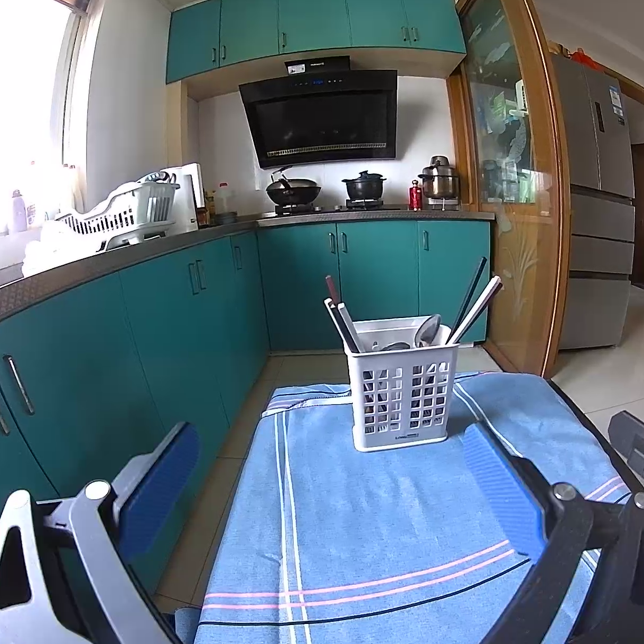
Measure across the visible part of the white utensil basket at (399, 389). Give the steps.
Actual span ≈ 18.8 cm
Edge pixels: (399, 318), (410, 446)
Apparent span = √((410 - 399)² + (446 - 318)²) = 128 px
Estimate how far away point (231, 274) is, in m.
1.314
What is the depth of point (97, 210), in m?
0.752
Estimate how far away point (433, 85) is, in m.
1.739
